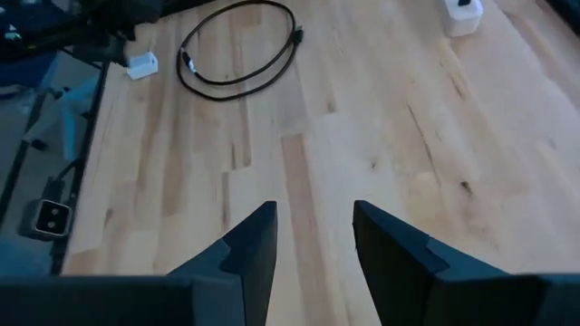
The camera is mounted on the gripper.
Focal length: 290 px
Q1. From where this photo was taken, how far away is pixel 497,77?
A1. The camera is 37.9 cm from pixel 497,77.

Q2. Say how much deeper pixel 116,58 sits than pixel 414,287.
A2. Around 34.7 cm deeper.

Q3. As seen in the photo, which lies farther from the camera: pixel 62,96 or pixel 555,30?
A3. My answer is pixel 62,96.

